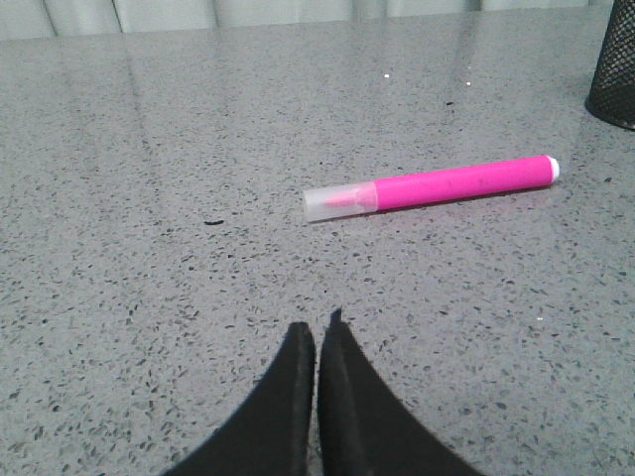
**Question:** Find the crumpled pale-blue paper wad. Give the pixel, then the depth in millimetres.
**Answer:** not in frame

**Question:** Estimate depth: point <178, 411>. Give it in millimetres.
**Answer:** around 155 millimeters

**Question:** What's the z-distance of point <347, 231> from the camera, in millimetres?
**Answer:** around 230 millimeters

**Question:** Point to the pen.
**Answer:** <437, 187>

